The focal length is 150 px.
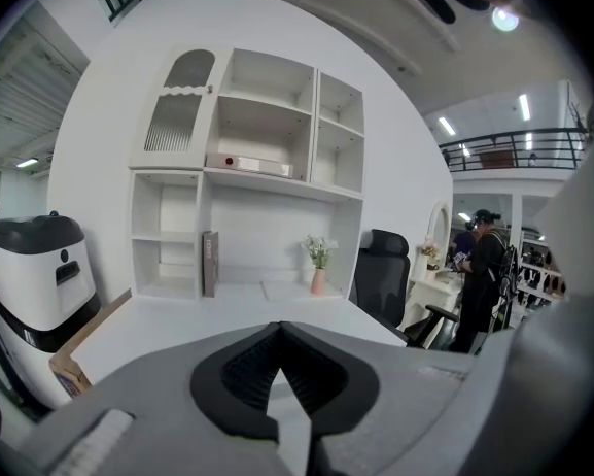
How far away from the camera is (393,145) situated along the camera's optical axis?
42.65 inches

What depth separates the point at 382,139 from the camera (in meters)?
1.03

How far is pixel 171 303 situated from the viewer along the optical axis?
1.505ft

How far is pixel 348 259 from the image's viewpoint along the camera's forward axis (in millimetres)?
793

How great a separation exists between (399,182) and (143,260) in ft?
5.68

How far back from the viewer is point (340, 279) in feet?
2.75

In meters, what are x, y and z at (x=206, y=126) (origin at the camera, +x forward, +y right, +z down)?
(0.434, -0.312, -0.406)

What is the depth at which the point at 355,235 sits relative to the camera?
761 mm

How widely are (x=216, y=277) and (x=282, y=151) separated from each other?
74.1 cm

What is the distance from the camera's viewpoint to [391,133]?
1.06m

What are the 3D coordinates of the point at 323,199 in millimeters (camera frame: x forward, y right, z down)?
(858, 151, -217)

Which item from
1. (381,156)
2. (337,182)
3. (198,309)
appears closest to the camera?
(198,309)

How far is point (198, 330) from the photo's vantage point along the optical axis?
375mm

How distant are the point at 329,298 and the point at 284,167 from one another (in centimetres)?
64.5

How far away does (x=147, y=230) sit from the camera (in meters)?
0.51

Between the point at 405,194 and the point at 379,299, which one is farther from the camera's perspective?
the point at 405,194

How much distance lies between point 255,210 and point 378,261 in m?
0.87

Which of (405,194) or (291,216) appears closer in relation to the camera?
(291,216)

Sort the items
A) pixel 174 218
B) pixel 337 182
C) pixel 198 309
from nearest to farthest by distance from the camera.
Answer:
pixel 198 309 → pixel 174 218 → pixel 337 182

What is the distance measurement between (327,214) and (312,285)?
43.7cm

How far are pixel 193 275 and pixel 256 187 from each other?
0.57 meters

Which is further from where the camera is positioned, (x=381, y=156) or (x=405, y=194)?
(x=405, y=194)

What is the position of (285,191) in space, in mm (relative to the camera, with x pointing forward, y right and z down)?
(755, -54, -234)
